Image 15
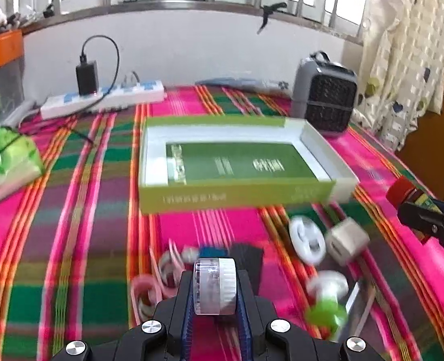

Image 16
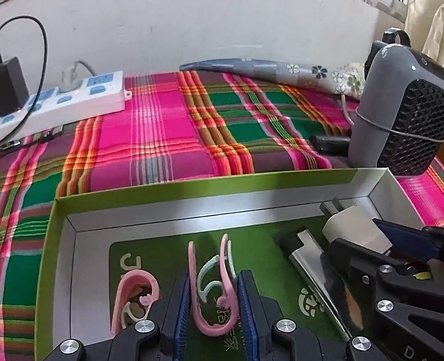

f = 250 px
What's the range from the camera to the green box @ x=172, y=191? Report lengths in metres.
0.139
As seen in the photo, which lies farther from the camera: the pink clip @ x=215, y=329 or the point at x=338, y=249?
point at x=338, y=249
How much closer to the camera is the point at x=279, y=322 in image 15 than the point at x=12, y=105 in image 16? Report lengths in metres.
0.139
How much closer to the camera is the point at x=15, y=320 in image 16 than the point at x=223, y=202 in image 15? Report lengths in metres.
0.143
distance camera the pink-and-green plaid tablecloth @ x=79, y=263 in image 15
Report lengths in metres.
0.175
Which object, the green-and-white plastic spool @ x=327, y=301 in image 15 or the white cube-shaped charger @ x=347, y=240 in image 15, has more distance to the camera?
white cube-shaped charger
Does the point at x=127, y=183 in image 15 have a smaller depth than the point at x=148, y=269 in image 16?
no
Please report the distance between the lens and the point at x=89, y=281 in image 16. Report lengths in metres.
0.121
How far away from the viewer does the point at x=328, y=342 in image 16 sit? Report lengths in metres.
0.066
